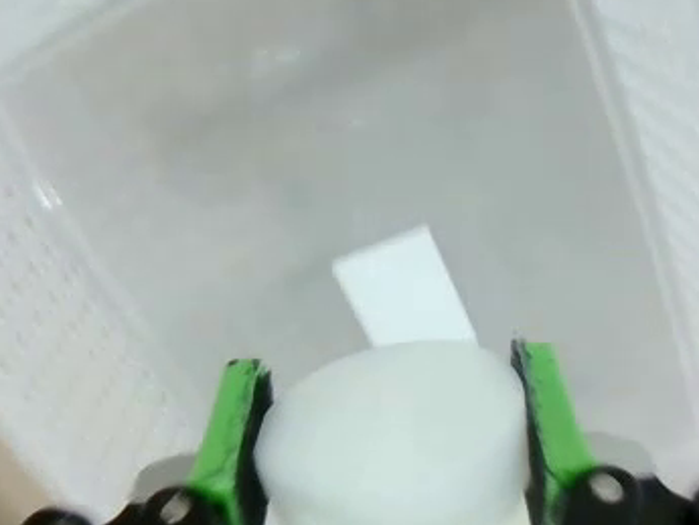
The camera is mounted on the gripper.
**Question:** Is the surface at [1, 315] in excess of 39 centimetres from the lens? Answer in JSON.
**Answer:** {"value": false}

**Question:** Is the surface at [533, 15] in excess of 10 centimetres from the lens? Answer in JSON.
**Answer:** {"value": true}

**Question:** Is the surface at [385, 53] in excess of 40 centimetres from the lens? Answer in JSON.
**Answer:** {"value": false}

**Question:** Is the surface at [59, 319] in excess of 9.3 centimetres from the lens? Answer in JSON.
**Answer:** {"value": true}

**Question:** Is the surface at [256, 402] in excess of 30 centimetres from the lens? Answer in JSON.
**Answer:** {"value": false}

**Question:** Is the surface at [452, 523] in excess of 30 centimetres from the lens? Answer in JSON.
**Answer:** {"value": false}

